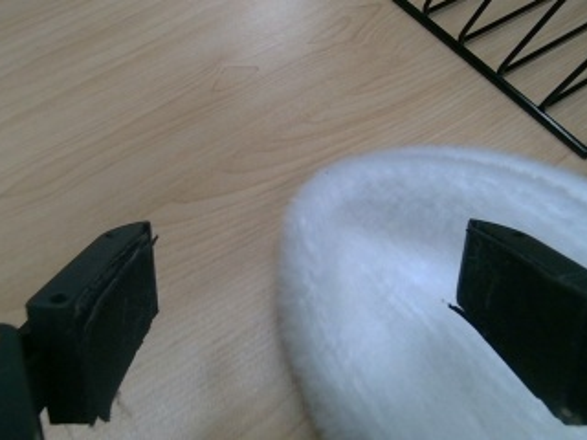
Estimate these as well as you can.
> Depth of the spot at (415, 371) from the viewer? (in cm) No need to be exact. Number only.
16
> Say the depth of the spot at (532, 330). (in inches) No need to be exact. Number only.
3
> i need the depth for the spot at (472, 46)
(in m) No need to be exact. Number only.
0.25
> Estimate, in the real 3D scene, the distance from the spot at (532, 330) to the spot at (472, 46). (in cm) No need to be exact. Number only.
22
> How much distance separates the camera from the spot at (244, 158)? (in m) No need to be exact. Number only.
0.20
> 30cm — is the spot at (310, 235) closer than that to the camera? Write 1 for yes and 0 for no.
1
